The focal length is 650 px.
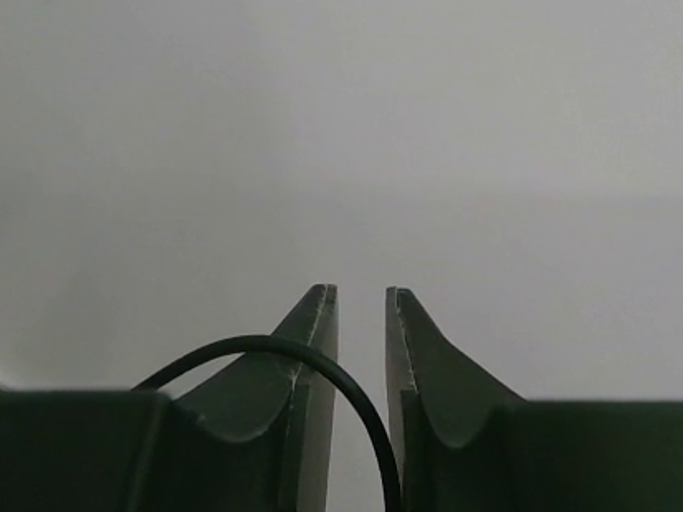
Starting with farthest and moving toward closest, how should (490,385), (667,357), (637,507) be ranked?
1. (667,357)
2. (490,385)
3. (637,507)

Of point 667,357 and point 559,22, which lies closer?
point 559,22

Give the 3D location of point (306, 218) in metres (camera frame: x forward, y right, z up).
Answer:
(0.576, -0.030, 0.034)

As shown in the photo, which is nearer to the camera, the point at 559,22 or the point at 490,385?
the point at 490,385

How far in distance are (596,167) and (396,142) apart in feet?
0.541

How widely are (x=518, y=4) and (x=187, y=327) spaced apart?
0.423 meters

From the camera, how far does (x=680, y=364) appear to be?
0.586 m

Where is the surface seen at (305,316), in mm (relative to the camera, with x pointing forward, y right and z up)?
(120, -7, -11)

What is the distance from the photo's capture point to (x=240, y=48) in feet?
1.697

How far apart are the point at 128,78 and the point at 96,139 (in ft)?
0.215

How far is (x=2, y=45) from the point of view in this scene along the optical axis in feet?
1.787

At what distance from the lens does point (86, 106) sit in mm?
559

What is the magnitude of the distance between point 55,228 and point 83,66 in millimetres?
162

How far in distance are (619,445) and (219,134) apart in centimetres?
54.5

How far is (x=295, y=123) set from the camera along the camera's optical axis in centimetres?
53.9

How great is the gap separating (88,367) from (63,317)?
6.1cm

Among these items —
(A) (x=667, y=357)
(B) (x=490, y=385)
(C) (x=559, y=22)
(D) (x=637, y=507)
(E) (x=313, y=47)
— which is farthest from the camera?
(A) (x=667, y=357)

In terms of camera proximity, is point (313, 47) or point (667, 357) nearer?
point (313, 47)

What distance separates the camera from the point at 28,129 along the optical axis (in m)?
0.577

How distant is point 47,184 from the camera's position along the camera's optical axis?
598 millimetres

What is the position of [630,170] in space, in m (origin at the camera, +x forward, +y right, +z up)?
(0.511, 0.235, 0.069)

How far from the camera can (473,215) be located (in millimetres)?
552

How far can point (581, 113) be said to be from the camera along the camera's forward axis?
49.7cm
